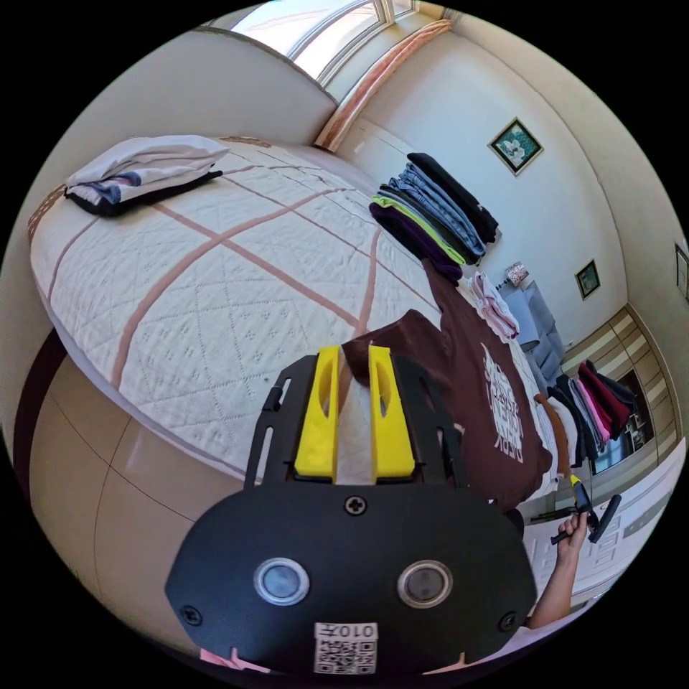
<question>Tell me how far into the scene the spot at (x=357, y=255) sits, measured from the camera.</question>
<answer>It's 37.0 cm away.</answer>
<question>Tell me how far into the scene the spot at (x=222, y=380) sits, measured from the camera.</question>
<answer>It's 15.4 cm away.</answer>
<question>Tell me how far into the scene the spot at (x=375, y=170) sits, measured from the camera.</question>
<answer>It's 174.2 cm away.</answer>
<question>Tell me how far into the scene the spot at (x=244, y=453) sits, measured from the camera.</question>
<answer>It's 16.4 cm away.</answer>
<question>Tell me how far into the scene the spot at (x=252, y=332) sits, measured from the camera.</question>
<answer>It's 17.9 cm away.</answer>
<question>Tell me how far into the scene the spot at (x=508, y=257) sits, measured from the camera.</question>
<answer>It's 205.9 cm away.</answer>
